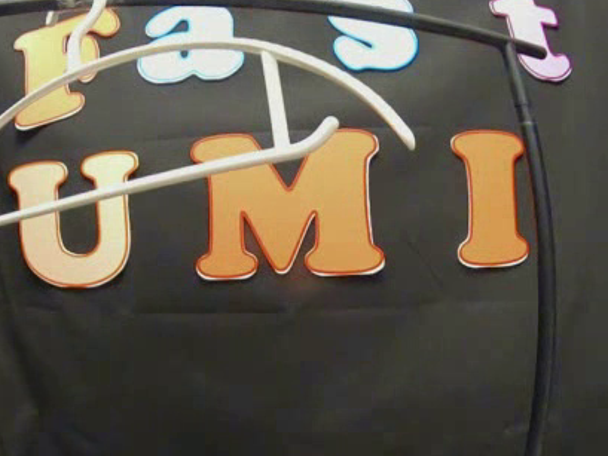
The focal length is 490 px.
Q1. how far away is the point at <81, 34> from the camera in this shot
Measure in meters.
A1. 0.305 meters

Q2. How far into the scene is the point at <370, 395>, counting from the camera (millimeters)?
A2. 864 millimeters

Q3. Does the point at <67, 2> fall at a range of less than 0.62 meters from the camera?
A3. yes

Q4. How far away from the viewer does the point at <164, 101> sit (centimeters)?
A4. 102.4 centimeters

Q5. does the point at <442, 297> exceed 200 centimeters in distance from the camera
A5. no

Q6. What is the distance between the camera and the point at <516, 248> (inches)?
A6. 36.6 inches

